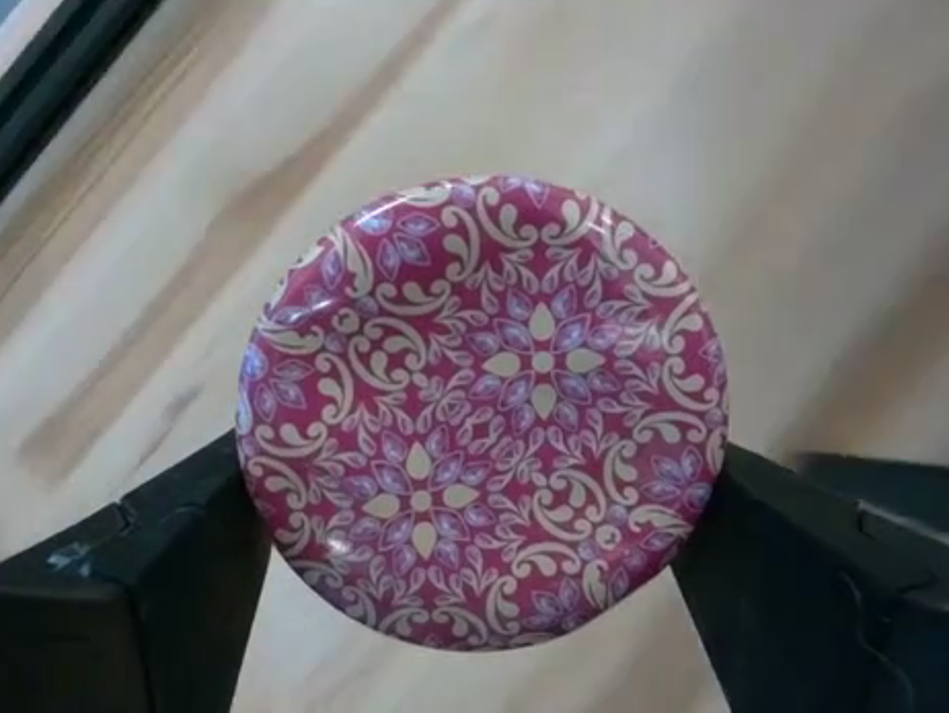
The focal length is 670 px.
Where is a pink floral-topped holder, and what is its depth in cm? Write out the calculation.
Position in the image: (481, 403)
Endpoints: (266, 519), (700, 302)
Size in the image = sqrt((700 - 266)^2 + (519 - 302)^2) = 485 px
Physical size: about 5.7 cm
Depth = focal length * physical size / size in the image = 670 * 5.7 / 485 = 7.9 cm
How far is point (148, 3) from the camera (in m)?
0.270
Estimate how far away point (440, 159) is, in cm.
28.0
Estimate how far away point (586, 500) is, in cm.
7.8
